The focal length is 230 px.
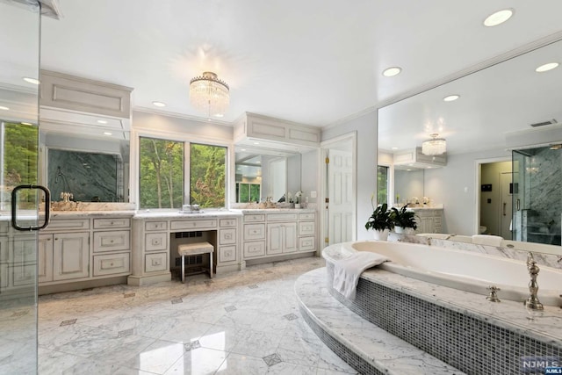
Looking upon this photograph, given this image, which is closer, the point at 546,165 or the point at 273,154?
the point at 546,165

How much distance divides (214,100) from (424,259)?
2.73 meters

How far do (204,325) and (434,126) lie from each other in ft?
10.4

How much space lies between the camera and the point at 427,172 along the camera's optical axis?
9.24 feet

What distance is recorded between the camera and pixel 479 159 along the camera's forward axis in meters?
2.35

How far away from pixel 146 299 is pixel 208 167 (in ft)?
7.12

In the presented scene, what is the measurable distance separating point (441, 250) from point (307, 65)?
89.1 inches

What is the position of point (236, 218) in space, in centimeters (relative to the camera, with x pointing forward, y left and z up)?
(354, 67, -47)

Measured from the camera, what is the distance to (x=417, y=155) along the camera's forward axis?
2.89 m

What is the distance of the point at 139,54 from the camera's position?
84.6 inches

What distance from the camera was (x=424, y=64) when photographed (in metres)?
2.22

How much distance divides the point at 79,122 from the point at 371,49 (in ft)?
11.5

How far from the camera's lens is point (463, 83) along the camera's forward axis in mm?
2320

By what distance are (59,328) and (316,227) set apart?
3472mm

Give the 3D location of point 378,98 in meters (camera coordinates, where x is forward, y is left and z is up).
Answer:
(3.00, -1.25, 1.14)

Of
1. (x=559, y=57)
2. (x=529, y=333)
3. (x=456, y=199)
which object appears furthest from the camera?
(x=456, y=199)

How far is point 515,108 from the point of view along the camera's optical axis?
82.7 inches

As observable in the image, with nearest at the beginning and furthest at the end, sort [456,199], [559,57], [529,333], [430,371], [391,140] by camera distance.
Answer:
1. [529,333]
2. [430,371]
3. [559,57]
4. [456,199]
5. [391,140]

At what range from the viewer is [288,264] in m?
3.82

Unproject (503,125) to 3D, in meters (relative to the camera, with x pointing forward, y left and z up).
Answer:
(2.16, -2.06, 0.58)

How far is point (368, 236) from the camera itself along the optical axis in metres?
3.28

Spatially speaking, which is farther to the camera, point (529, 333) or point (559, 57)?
point (559, 57)

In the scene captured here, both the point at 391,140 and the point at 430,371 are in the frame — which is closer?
the point at 430,371
